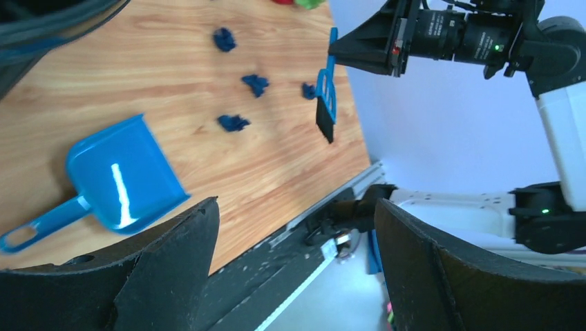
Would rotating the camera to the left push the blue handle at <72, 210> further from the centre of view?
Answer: No.
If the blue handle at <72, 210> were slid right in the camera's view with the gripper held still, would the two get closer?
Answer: Yes.
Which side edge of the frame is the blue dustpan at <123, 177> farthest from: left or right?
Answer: Right.
